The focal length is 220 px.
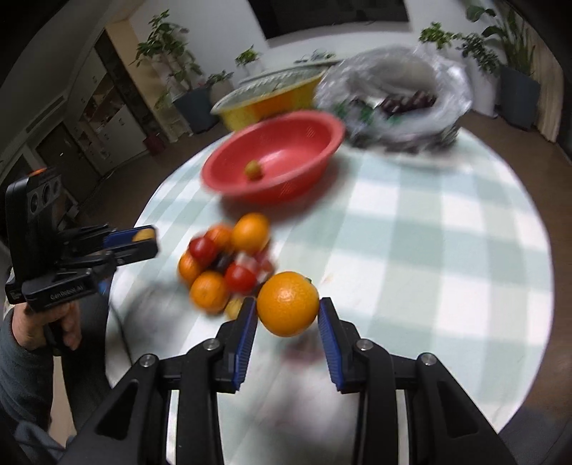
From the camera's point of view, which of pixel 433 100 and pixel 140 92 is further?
pixel 140 92

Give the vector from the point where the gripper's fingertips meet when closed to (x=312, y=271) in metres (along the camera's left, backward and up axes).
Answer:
(-0.023, -0.071, 0.015)

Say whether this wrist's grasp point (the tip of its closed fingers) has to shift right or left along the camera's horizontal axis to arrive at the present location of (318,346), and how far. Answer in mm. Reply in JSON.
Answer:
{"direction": "right", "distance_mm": 24}

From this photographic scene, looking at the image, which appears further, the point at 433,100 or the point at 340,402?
the point at 433,100

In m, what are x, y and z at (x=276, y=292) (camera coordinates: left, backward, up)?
(0.006, -0.113, -0.023)

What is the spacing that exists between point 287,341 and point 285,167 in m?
0.24

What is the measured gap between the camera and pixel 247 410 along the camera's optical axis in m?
0.14

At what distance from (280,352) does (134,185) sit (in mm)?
2796

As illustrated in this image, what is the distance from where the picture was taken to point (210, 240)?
0.20 meters

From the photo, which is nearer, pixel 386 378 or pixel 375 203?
pixel 386 378

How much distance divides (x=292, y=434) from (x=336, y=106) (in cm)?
38.4

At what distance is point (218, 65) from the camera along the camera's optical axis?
1.63 m

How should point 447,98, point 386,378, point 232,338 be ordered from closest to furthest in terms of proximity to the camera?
point 386,378 → point 232,338 → point 447,98

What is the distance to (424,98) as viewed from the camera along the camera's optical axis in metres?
0.25

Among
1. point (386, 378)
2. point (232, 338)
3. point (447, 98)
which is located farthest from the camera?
point (447, 98)

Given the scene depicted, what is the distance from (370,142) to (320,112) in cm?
9.4

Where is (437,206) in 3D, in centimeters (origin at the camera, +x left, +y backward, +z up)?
(-16.4, -19.5, 4.5)

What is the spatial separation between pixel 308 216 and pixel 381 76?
0.977 feet

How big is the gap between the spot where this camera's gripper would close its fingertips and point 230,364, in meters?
0.06

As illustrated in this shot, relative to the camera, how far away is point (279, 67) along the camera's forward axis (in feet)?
5.05

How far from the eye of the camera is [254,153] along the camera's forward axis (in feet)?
1.10

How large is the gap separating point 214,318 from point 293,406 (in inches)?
4.49

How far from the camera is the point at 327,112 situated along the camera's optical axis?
28.5cm

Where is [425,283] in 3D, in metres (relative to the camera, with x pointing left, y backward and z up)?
(-0.117, -0.157, -0.030)

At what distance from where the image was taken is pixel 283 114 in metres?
0.31

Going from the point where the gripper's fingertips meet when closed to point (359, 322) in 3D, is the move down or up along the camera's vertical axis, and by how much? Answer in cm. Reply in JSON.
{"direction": "down", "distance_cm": 2.2}

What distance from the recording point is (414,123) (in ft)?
0.62
